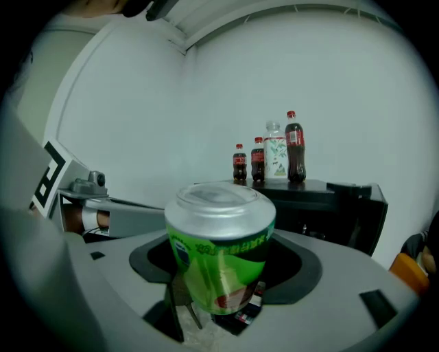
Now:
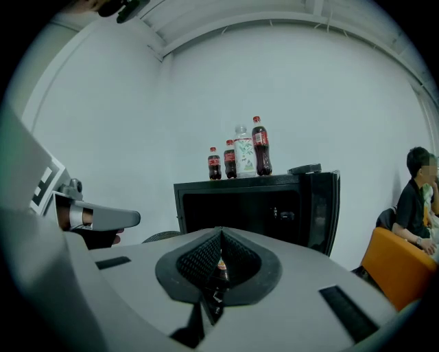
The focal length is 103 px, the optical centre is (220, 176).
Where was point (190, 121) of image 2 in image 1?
[216, 115]
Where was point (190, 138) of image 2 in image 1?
[215, 133]
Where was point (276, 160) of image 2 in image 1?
[308, 162]
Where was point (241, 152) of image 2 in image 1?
[273, 154]
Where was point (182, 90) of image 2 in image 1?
[207, 83]
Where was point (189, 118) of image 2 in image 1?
[215, 112]
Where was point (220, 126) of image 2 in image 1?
[248, 121]
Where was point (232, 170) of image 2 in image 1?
[260, 172]
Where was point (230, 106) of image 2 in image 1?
[259, 99]
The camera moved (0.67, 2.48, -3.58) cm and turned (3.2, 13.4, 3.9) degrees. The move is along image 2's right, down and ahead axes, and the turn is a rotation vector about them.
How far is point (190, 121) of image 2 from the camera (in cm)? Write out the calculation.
In image 1: (216, 115)
Lens distortion: too large to triangulate
Depth ≈ 76.4 cm
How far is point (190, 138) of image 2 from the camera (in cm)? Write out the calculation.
In image 1: (215, 133)
Lens distortion: small
With the camera's turn undone = (215, 133) rotated by (-3.2, -13.4, -3.9) degrees = (188, 139)
Disparity in x = 188 - 190 = -2 px, too small to triangulate
Depth ≈ 76.5 cm
